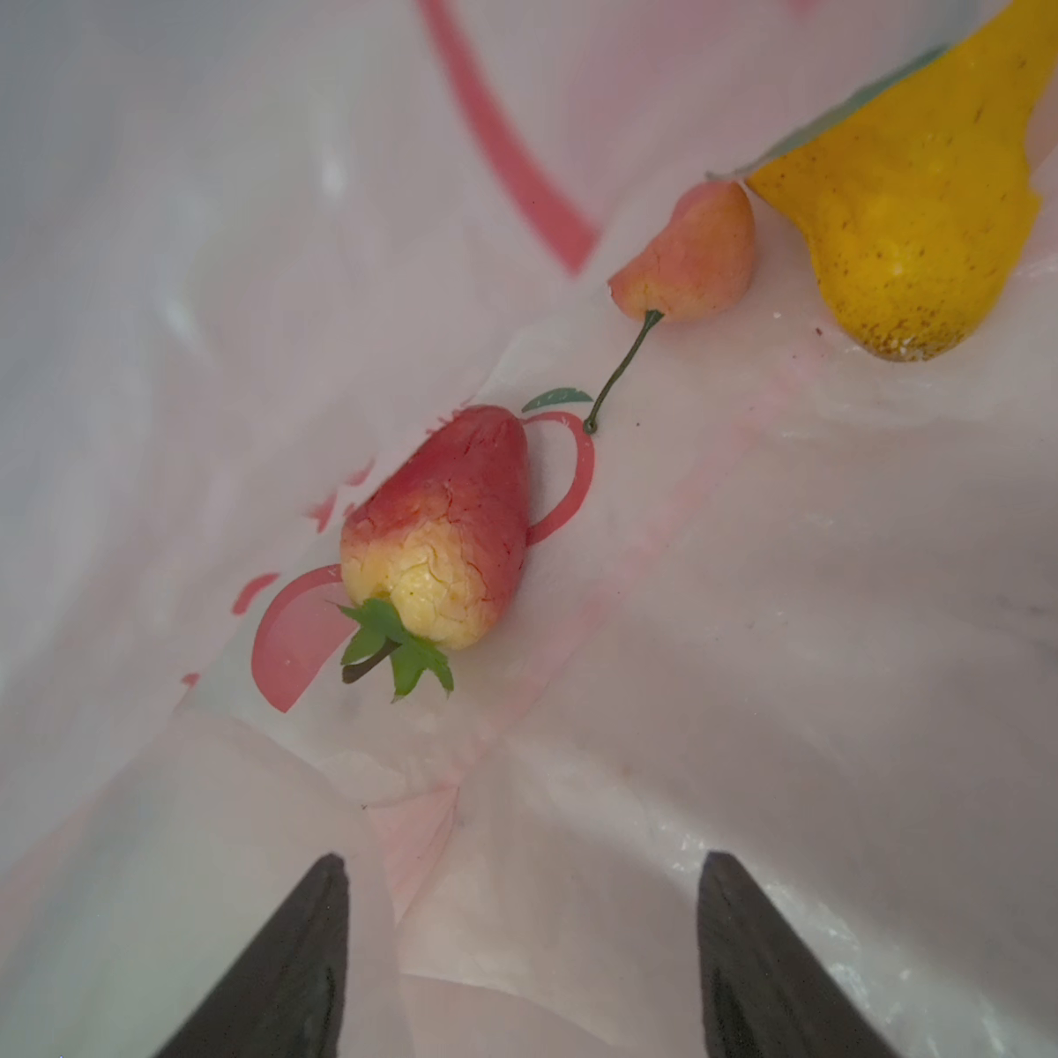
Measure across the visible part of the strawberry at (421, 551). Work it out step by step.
Physical size ≈ 5.4 cm
Edges: (341, 551), (525, 551)
Size in the image = 525 - 341 = 184 px
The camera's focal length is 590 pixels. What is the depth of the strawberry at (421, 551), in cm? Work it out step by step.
Distance from the camera = focal length × physical size / size in the image = 590 × 5.4 / 184 = 17.3 cm
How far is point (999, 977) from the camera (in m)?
0.110
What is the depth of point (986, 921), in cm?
11.3
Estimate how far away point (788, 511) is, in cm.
15.1
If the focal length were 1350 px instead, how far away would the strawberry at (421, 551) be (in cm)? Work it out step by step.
Distance from the camera = focal length × physical size / size in the image = 1350 × 5.4 / 184 = 39.6 cm
